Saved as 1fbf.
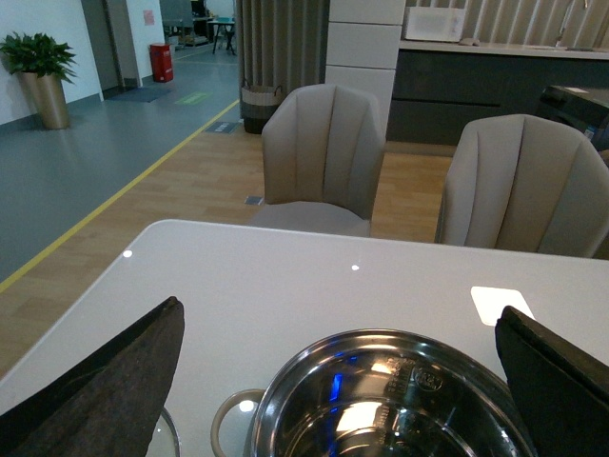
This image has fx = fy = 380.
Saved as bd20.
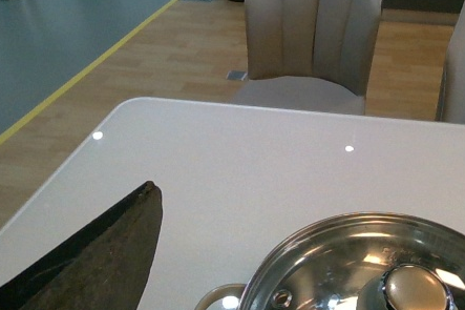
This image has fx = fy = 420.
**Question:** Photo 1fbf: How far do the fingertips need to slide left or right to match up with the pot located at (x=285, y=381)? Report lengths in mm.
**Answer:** Centering the tool tip on the pot located at (x=285, y=381) calls for a sideways translation of 24 millimeters to the left.

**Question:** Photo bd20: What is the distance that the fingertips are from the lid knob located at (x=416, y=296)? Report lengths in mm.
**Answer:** The straight-line distance between the gripper tips and the lid knob located at (x=416, y=296) is 201 millimeters.

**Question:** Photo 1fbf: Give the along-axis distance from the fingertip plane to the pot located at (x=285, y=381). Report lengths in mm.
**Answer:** Projected onto the approach axis, the distance from the fingertips to the pot located at (x=285, y=381) comes to 149 millimeters.

